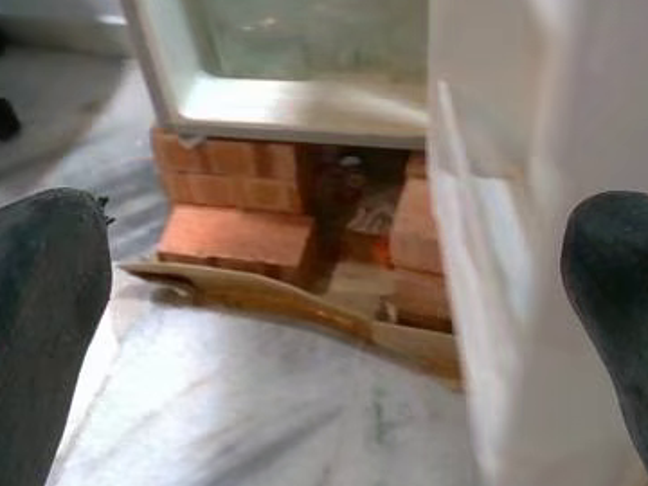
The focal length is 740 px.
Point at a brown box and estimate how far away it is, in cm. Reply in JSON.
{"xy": [267, 243], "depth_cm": 98.6}
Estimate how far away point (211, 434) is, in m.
0.87
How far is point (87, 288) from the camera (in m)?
0.09
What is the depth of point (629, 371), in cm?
8.4
